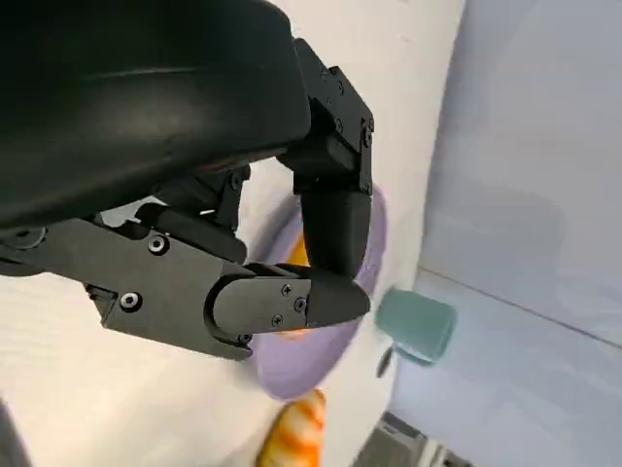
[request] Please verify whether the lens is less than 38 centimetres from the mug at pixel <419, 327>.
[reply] No.
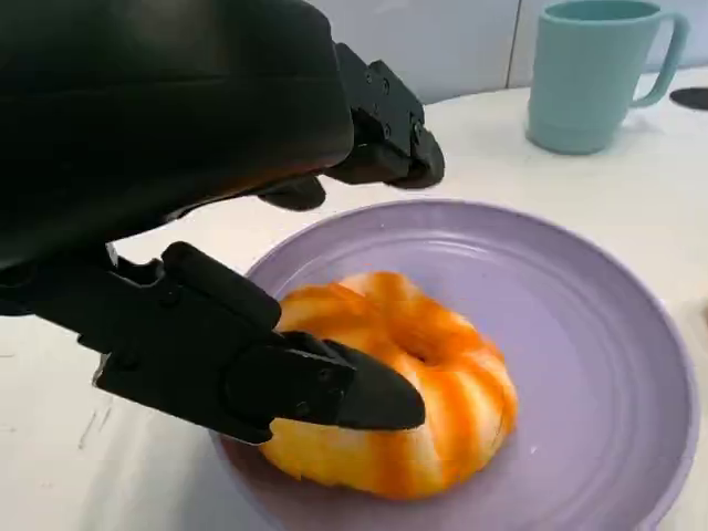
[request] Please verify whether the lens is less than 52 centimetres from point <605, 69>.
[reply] Yes.
